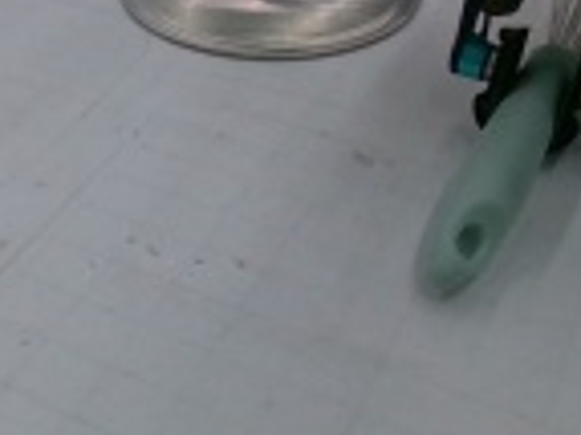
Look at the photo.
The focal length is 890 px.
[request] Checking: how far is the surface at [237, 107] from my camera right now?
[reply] It's about 366 mm away.
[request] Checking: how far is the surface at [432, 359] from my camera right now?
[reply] It's about 270 mm away.
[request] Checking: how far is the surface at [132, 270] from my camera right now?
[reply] It's about 292 mm away.
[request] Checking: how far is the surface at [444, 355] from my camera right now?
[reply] It's about 271 mm away.
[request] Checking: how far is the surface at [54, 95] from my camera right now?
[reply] It's about 368 mm away.
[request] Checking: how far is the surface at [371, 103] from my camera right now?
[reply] It's about 374 mm away.
